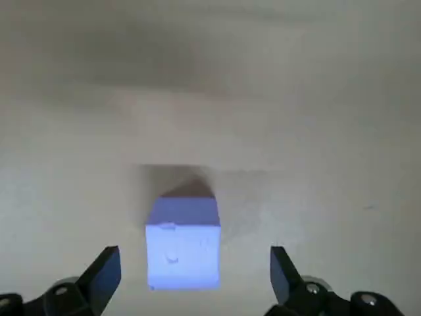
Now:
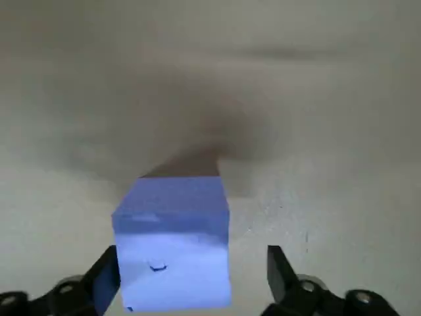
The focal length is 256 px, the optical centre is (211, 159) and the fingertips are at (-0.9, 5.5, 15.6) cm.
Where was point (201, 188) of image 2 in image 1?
[202, 207]
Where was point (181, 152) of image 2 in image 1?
[188, 178]
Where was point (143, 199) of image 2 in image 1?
[163, 213]
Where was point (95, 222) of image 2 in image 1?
[126, 227]
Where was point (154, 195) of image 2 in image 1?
[170, 211]
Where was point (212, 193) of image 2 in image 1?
[209, 211]
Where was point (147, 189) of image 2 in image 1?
[167, 206]
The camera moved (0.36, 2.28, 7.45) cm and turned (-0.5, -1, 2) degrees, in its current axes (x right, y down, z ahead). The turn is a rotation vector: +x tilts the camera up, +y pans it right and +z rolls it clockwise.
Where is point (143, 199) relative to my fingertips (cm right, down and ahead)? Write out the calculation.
In image 1: (163, 213)
Lens distortion: small
With the camera's turn undone = (163, 213) rotated by (0.5, 1, -2) degrees = (170, 212)
Parallax in x = 170 - 143 = 27 px
Pixels from centre = 170 - 211 = -41 px
Depth = (focal length * move right - pixels from centre * move ahead) / parallax = (256 * 0.36 - (-41) * 7.45) / 27 = (92.16 - (-305.45)) / 27 = 397.61 / 27 = 14.7 cm
Right of the camera = (x - centre x) * depth / focal length = (143 - 211) * 14.7 / 256 = -3.9 cm
Down from the camera = (y - centre y) * depth / focal length = (199 - 159) * 14.7 / 256 = 2.3 cm
From the fingertips = (right, down, depth) - fingertips = (-3.9, 2.3, 14.7) - (-0.9, 5.5, 15.6) = (-3.0, -3.2, -0.9) cm
Between the fingers? no
